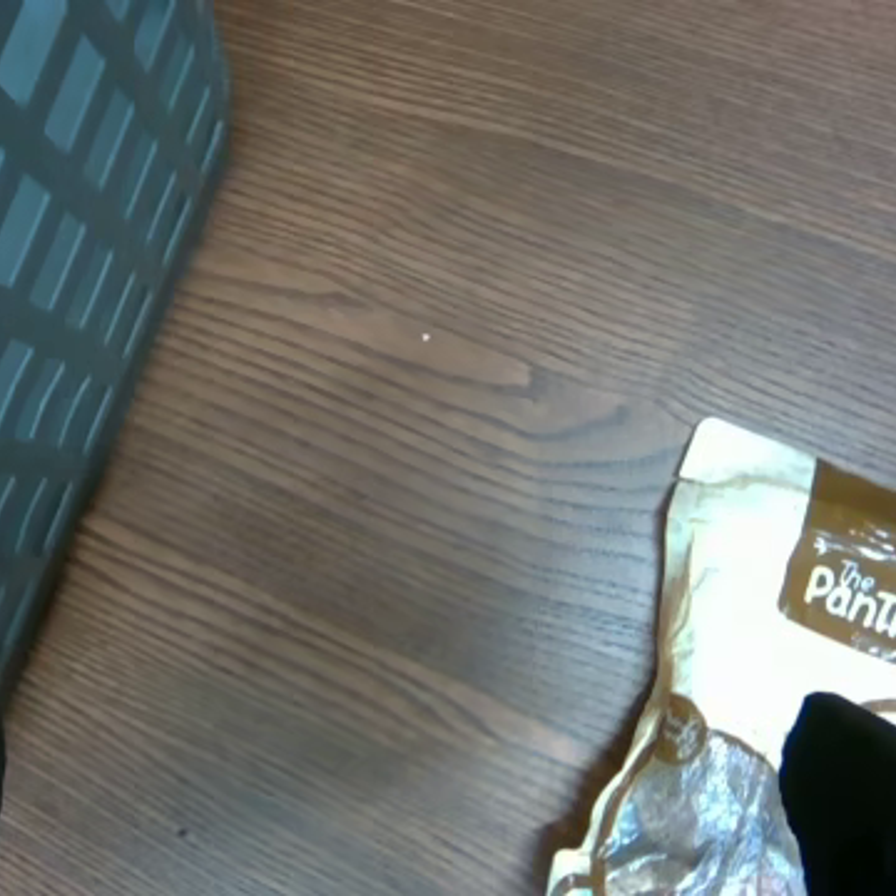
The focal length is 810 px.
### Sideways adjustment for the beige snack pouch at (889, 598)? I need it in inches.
Something like 6.9 inches to the right.

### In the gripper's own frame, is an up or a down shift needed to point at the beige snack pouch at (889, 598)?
The gripper should go down.

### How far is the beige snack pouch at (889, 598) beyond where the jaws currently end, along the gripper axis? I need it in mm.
About 152 millimetres, forward only.

